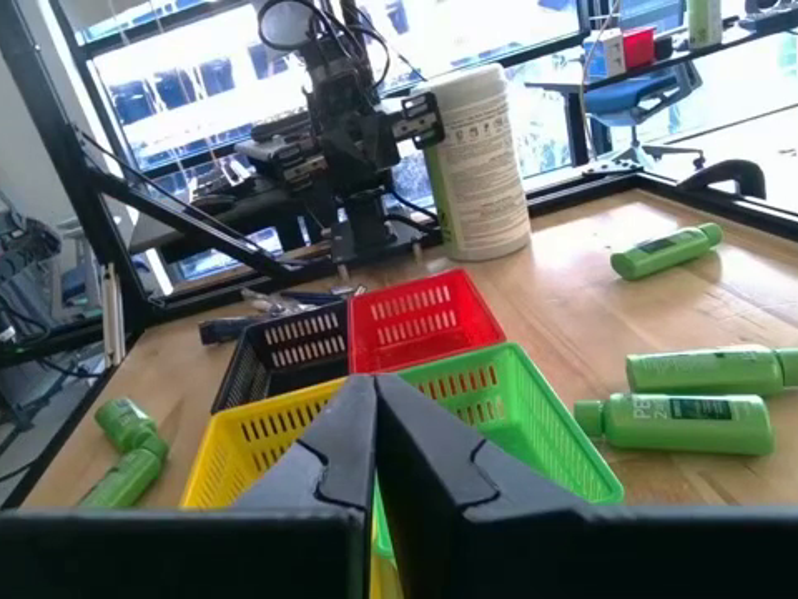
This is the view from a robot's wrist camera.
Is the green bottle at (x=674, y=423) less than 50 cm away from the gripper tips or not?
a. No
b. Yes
b.
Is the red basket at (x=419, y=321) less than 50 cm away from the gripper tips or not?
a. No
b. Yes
b.
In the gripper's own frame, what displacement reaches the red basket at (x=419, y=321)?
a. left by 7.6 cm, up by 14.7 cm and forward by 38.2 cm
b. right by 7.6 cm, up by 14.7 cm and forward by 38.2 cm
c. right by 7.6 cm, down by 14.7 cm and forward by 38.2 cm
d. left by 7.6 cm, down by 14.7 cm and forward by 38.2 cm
c.
